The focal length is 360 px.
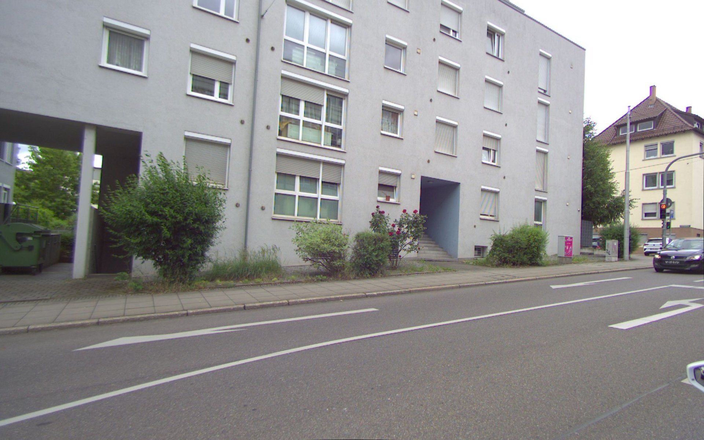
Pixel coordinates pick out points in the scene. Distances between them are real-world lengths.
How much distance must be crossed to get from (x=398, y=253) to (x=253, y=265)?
7037 mm

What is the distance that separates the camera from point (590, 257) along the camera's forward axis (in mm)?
18703

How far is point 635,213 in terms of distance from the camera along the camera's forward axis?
3690 cm

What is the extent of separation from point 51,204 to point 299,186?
46446mm

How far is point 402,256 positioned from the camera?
15.7m

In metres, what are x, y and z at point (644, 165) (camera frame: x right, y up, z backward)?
(29.31, 5.50, -36.51)

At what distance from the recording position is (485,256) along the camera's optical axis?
632 inches

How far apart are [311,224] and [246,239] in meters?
2.46

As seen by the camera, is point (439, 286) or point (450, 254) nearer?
point (439, 286)

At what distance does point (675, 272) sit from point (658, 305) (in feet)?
28.1

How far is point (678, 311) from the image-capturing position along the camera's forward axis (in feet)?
21.7

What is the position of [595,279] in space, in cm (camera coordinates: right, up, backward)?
(770, -175, -1153)

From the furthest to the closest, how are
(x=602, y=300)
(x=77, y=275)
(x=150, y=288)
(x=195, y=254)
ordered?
(x=77, y=275), (x=195, y=254), (x=150, y=288), (x=602, y=300)

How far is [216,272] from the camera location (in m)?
10.2

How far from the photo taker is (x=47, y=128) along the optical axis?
11.8 m

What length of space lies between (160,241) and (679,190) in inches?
1712

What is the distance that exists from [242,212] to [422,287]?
21.1ft

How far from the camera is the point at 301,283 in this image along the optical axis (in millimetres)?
9702

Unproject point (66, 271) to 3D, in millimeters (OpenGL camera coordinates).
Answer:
(-8950, -1452, -11211)

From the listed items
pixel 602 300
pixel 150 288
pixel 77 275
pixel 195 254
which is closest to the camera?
pixel 602 300

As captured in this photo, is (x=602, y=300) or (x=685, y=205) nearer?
(x=602, y=300)

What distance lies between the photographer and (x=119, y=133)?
39.3ft

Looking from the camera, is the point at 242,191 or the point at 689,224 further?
the point at 689,224
